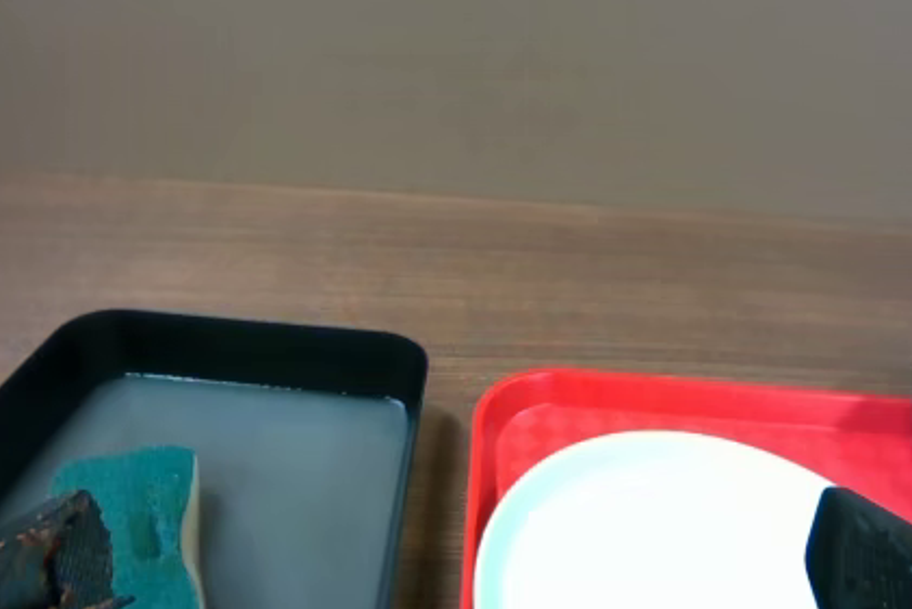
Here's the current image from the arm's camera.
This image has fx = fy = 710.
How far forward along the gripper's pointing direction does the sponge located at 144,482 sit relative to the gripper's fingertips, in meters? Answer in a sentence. Looking down the gripper's axis, the fingertips are behind the sponge located at 144,482 by 0.140 meters.
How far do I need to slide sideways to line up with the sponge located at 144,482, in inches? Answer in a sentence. The sideways correction needed to align the end effector with the sponge located at 144,482 is 4.9 inches left.
